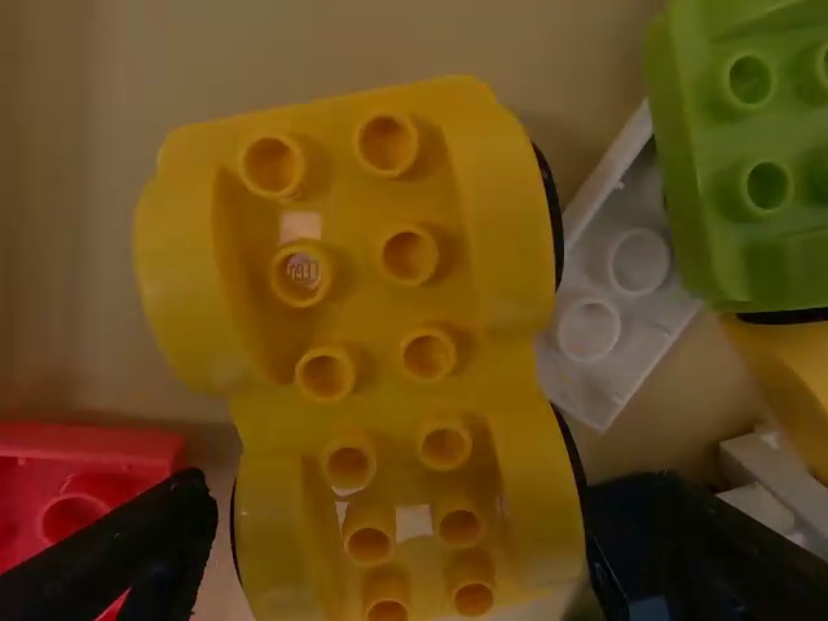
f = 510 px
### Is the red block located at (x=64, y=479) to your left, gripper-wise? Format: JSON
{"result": true}

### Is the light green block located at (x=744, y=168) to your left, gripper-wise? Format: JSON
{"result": false}

